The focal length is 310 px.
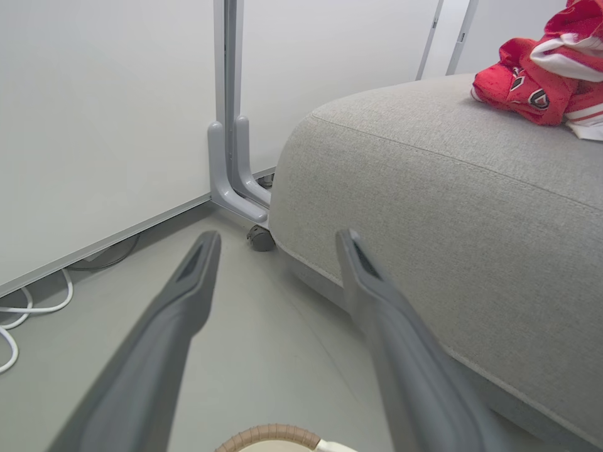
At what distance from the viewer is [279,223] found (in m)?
0.509

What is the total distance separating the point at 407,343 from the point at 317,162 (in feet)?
1.199

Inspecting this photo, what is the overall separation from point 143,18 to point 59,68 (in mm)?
145

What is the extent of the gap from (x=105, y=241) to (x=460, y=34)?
57.88 inches

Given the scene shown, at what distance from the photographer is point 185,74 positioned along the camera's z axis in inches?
20.92

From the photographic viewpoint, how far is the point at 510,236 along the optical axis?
0.976ft

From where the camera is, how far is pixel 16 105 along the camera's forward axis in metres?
0.354

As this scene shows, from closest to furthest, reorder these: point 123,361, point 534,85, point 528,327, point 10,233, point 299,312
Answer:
point 123,361, point 528,327, point 534,85, point 10,233, point 299,312

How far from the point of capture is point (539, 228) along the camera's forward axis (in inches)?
11.21

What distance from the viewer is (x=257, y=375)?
0.460 metres

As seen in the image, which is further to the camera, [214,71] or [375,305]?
[214,71]

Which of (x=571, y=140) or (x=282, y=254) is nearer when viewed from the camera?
(x=571, y=140)

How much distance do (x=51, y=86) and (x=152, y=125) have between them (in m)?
0.161

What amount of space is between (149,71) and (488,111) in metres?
0.506

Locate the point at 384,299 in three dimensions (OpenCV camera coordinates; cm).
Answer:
(1.9, 1.7, 7.1)

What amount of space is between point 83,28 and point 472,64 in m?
1.383

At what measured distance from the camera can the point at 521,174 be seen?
30.0 cm

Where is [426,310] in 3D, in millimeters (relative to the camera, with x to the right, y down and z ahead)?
(152, 103, 381)

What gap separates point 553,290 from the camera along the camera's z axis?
287 mm

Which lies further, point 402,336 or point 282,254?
point 282,254

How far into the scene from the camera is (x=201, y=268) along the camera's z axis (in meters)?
0.085

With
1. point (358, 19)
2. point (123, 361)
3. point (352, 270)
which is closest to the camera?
point (123, 361)

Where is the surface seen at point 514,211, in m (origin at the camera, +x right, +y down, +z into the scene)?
(0.202, -0.014, 0.295)
